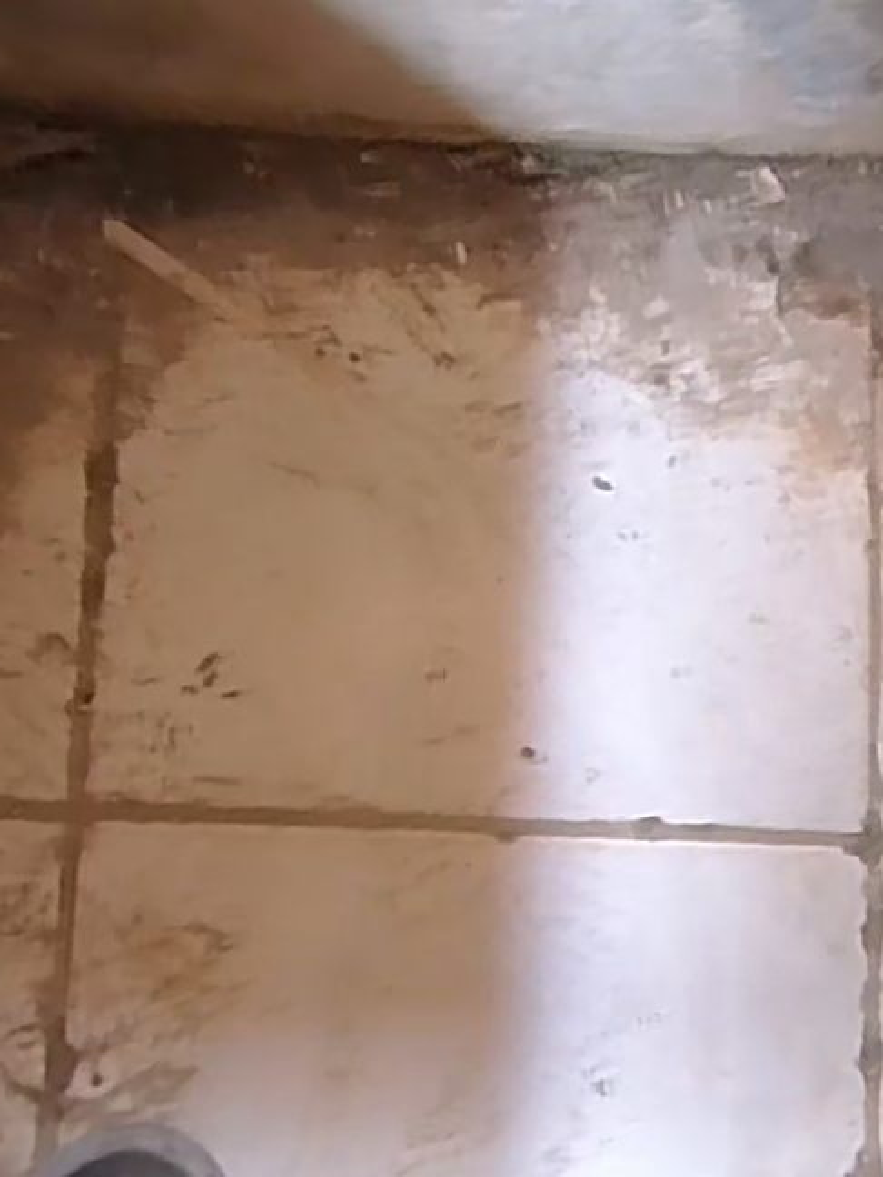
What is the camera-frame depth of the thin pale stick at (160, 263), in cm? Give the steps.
Edge pixels: (102, 223), (236, 315)
Actual size across the line of sight ~ 6.3 cm
Size in pixels = sqrt((236 - 102)**2 + (315 - 223)**2) = 163 px
Focal length ~ 1120 px
Depth = focal length * actual size / size in pixels = 1120 * 6.3 / 163 = 43.3 cm
